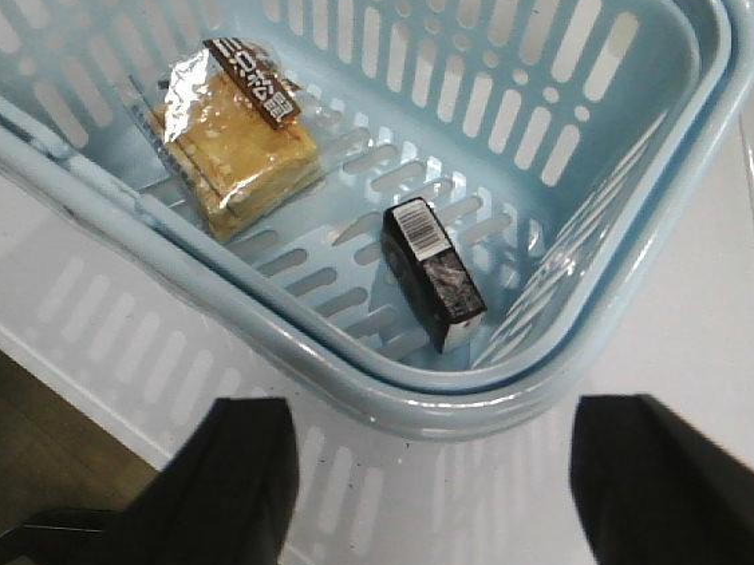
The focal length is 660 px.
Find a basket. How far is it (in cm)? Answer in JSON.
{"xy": [552, 102], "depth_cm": 35.1}
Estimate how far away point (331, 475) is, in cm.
35.1
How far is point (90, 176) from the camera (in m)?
0.22
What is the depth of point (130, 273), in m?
0.39
